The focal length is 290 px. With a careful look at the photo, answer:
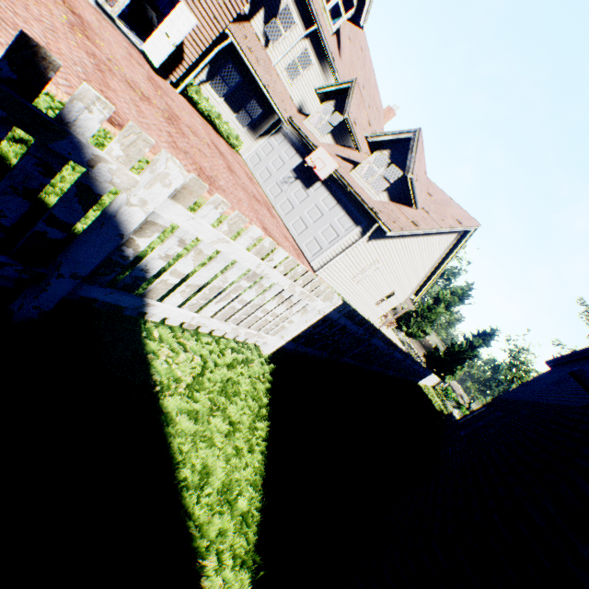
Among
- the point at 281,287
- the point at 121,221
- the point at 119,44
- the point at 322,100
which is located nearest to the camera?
the point at 121,221

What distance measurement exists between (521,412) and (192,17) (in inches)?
678

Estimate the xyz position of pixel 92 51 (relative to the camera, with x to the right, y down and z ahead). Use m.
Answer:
(-4.72, -5.66, 6.88)

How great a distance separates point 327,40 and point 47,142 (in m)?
18.5

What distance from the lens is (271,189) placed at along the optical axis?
15.8 metres

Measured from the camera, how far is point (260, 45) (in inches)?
545

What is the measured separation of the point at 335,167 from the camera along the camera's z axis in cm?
1361

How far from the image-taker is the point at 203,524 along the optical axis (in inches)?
74.0

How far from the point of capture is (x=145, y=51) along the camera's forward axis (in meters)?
11.3

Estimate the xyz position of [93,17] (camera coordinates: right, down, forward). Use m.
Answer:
(-6.20, -8.56, 9.09)

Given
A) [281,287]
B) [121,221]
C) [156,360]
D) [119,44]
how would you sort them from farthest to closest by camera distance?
[119,44] → [281,287] → [156,360] → [121,221]

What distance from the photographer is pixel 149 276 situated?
2.14m

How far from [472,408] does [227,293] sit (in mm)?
75196

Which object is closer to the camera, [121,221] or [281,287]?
[121,221]

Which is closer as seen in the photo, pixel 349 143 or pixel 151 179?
pixel 151 179

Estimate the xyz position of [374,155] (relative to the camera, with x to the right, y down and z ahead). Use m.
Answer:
(3.69, -6.41, 13.63)

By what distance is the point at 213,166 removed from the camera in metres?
9.80

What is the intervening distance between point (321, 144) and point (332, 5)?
621 centimetres

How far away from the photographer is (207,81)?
1416cm

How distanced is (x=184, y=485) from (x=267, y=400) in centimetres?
141

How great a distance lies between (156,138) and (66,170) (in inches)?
160

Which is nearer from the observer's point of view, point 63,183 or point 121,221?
point 121,221

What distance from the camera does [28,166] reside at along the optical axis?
1310mm
